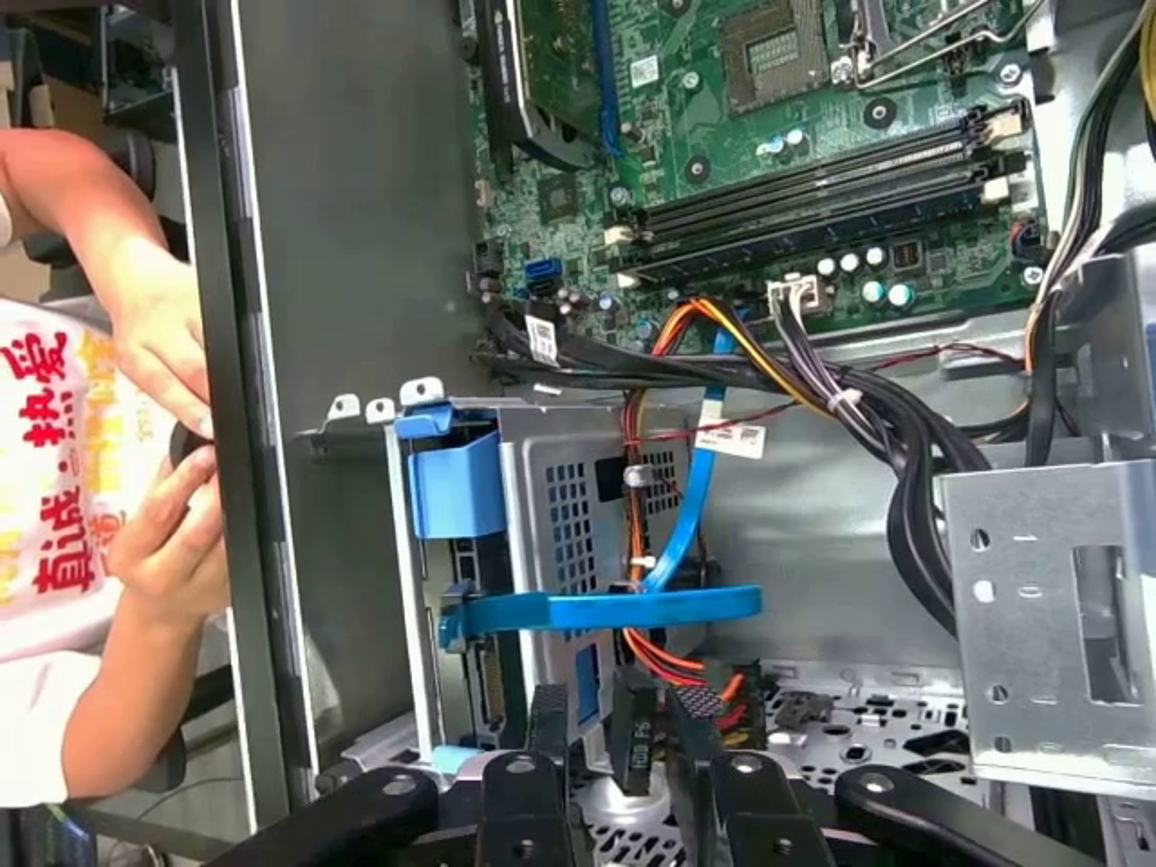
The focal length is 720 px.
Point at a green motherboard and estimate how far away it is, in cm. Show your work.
Location: (741, 107)
Opposite edges: (477, 174), (1034, 174)
Size in pixels = 1034 - 477 = 557 px
True size ≈ 24.8 cm
Distance from the camera = focal length * true size / size in pixels = 720 * 24.8 / 557 = 32.1 cm
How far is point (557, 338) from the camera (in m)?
0.273
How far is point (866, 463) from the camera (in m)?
0.299
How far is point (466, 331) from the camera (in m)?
0.354
